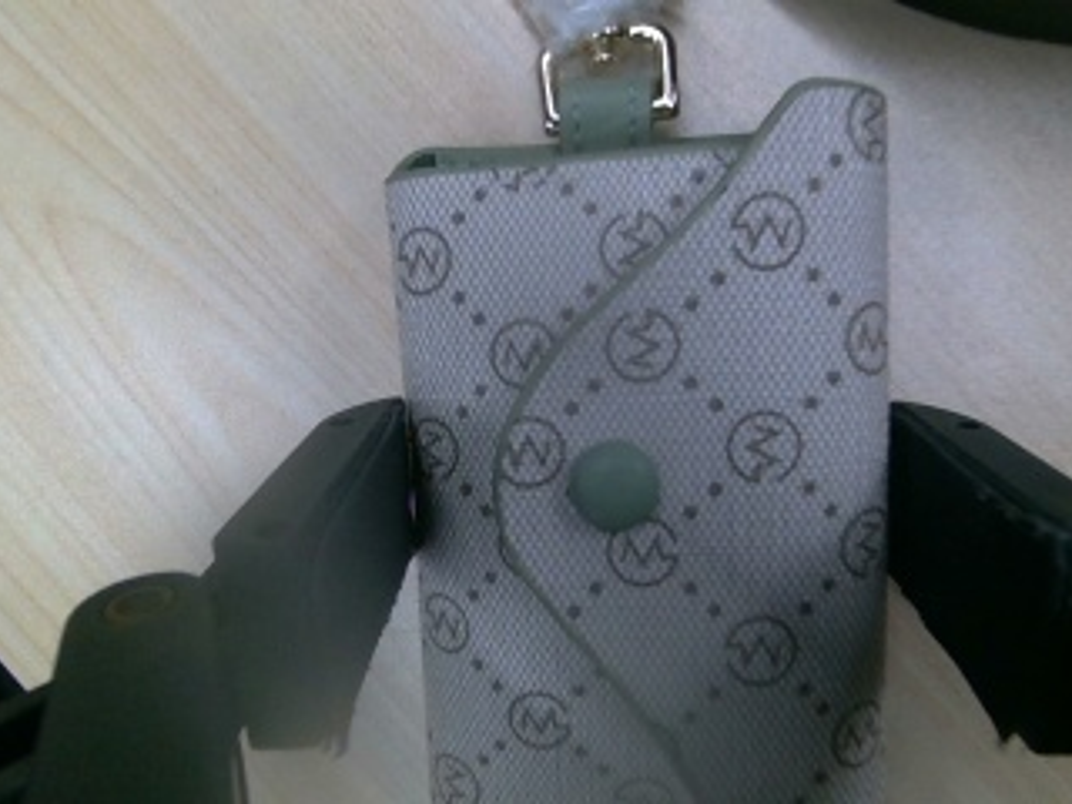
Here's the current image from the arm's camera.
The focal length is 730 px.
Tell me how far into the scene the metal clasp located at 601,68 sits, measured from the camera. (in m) Estimated at 0.10m.
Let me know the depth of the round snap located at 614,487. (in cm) I'd say 8cm.
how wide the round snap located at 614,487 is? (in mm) Probably around 11mm.
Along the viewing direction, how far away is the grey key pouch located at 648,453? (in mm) Around 85mm.
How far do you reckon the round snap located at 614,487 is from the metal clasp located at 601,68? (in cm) 6cm
